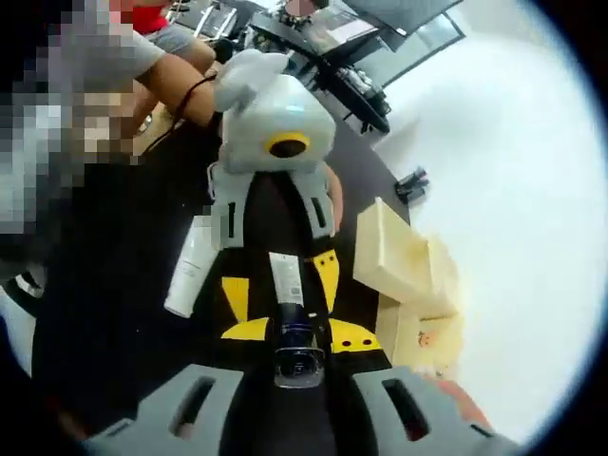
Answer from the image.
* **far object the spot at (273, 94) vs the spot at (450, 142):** the spot at (450, 142)
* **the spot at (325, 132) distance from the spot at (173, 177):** 0.20 m
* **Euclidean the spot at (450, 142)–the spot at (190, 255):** 1.02 m
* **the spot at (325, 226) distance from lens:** 0.17 m
